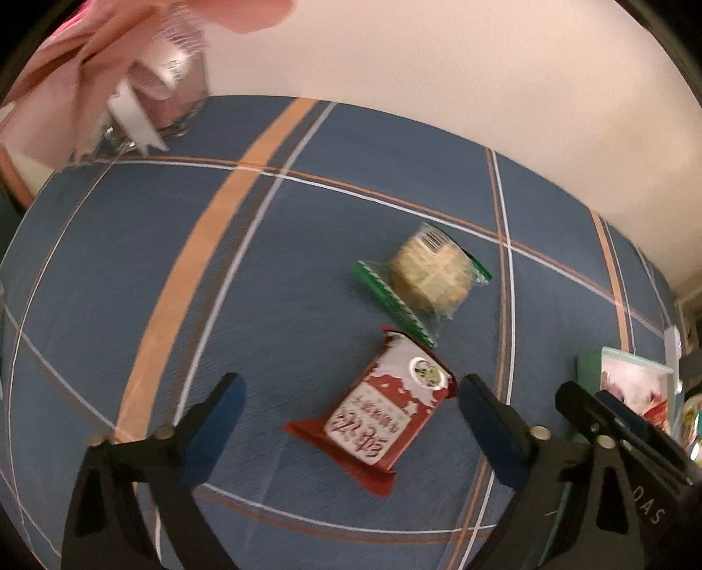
Question: Farther one, the spot at [223, 176] or the spot at [257, 78]? Tell me briefly.
Answer: The spot at [257, 78], by depth.

Question: The spot at [573, 225] to the spot at [408, 350], how far (millimeters)? Tell me briefly.
Answer: Approximately 293 millimetres.

Question: Out of the spot at [339, 308] and the spot at [305, 170], which one is the farther away? Tell me briefly.
Answer: the spot at [305, 170]

Question: Which sits in front relative to the camera, the spot at [573, 225] or the spot at [408, 350]? Answer in a sentence.
Answer: The spot at [408, 350] sits closer.

Question: Give me the depth of the spot at [410, 288]. Report lengths in millimeters. Tell me briefly.
Answer: 151 millimetres, roughly.

Question: I'd like to know the distance between the spot at [410, 288] and the spot at [223, 176]. Report lengths in millimeters. Answer in a sentence.
Answer: They're about 172 millimetres apart.

Question: distance between the spot at [257, 78] and the spot at [339, 308] (millimeters)? Tell me briefly.
Answer: Close to 301 millimetres.

